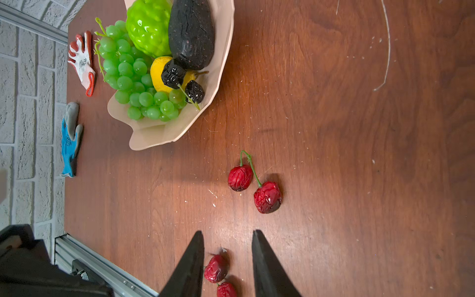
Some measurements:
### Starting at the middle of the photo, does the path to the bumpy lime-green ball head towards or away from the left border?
Towards.

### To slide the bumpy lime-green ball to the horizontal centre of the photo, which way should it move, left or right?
Right.

